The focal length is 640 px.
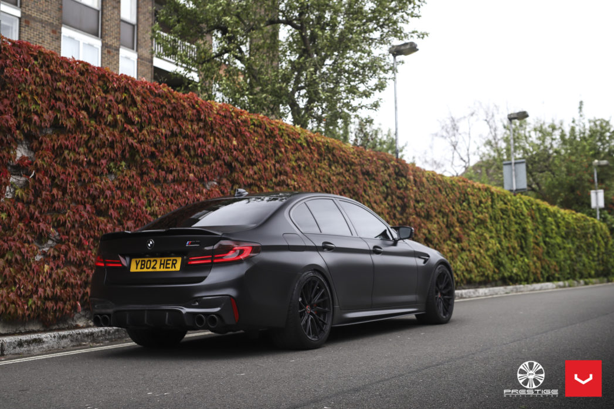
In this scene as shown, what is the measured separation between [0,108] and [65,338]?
2560mm

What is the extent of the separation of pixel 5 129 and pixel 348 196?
6970 mm

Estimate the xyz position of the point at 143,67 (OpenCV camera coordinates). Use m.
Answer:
(-6.97, -5.88, 27.30)

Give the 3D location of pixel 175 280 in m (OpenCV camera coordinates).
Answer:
(-1.13, 0.65, 5.49)

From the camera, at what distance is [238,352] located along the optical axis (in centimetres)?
607

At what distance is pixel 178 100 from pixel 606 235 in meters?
24.0

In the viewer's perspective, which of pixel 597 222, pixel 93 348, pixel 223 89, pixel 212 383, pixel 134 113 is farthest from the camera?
pixel 597 222

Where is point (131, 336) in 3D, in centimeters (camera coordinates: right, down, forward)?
(-178, 134, 646)

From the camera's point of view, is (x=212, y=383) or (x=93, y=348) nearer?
(x=212, y=383)

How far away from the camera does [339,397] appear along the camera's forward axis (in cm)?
406

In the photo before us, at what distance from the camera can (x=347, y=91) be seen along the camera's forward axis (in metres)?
21.6

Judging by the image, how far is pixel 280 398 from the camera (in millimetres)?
4039

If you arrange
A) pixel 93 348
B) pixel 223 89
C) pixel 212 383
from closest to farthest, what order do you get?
pixel 212 383, pixel 93 348, pixel 223 89

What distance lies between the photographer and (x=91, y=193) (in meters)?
7.68

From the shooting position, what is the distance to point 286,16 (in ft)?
73.8

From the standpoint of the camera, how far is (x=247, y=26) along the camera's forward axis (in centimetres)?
2239

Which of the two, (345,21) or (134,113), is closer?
(134,113)

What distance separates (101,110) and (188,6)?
16.4 metres

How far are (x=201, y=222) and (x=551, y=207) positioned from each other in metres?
18.8

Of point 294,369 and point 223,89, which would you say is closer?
point 294,369

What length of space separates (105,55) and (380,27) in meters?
10.7

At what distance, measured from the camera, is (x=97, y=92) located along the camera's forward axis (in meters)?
7.86

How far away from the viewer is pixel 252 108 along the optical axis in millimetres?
21250
